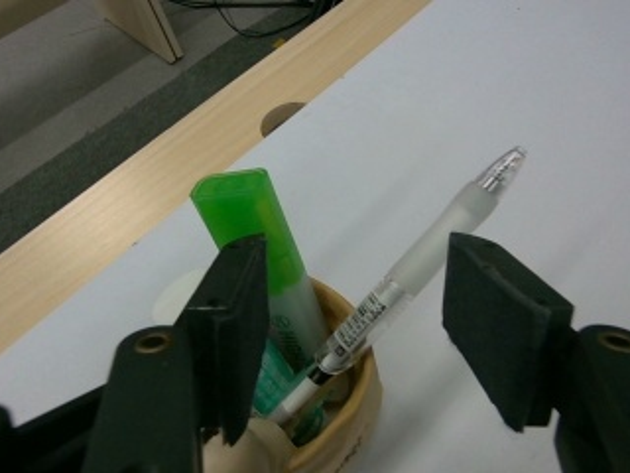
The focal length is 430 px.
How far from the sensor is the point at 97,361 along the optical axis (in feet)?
0.799

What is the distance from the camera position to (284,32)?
5.255 ft

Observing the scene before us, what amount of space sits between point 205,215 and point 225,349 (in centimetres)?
6.2

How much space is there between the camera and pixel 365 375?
0.465ft

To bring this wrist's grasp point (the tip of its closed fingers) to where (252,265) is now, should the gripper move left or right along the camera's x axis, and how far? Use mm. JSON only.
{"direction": "left", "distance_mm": 25}

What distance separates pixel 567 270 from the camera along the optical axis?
227 millimetres

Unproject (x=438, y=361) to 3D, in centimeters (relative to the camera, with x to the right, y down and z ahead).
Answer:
(6.2, 6.3, 21.3)

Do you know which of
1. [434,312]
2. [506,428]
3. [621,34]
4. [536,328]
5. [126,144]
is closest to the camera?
[536,328]

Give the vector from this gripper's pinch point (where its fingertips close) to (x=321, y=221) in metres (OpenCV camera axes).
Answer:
(-0.007, -0.017, 0.157)

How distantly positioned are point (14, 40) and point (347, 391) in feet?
7.768

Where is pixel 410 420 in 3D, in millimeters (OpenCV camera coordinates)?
(45, 87, 201)

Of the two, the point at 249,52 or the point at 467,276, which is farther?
the point at 249,52

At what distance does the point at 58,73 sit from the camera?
66.47 inches

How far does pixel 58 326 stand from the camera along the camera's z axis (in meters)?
0.260

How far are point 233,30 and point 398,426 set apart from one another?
5.736 feet

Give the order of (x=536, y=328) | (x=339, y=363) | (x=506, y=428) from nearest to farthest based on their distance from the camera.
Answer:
(x=536, y=328)
(x=339, y=363)
(x=506, y=428)

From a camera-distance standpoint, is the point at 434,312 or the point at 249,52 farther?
the point at 249,52

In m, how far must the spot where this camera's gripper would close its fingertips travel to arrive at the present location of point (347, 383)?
0.060

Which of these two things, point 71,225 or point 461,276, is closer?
point 461,276

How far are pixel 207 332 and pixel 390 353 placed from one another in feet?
0.537

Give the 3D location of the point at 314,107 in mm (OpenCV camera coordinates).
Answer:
(-1, -99, 329)

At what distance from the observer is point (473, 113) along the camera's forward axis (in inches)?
11.76

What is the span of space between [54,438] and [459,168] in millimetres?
260

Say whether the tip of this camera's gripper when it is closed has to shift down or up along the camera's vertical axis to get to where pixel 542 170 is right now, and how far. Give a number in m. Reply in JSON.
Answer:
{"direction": "up", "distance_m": 0.049}

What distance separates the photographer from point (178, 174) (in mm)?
343

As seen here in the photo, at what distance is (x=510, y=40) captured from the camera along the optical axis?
1.096 feet

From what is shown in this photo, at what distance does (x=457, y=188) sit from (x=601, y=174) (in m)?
0.086
